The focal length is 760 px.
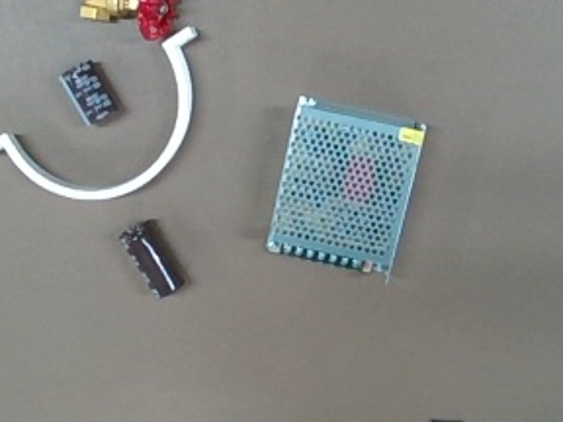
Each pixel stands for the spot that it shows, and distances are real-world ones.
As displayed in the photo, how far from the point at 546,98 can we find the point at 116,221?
36.8 cm

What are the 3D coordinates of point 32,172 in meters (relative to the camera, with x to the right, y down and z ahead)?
(-0.202, -0.031, 0.605)

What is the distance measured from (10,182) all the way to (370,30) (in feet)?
1.06

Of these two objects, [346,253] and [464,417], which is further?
[464,417]

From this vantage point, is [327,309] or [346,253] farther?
[327,309]

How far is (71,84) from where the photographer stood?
592 mm

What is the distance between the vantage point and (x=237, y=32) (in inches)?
23.92

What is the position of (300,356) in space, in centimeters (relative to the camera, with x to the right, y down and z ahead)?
(1.5, 12.5, 65.9)

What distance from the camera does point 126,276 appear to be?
2.119 ft

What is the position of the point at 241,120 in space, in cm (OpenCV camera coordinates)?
(-3.3, -7.5, 62.1)

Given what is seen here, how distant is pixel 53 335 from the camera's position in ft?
2.15

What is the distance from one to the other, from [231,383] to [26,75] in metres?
0.32

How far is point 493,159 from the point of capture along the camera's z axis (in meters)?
0.63

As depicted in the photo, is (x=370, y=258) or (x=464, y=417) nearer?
(x=370, y=258)

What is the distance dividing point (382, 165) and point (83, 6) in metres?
0.27

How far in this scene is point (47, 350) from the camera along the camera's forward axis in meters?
0.66

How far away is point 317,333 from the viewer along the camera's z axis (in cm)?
65.5

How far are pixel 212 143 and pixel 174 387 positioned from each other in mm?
216

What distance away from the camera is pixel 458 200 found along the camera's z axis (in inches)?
24.93

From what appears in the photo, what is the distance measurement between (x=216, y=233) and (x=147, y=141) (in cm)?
9.6

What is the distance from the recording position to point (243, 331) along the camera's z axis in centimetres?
65.5
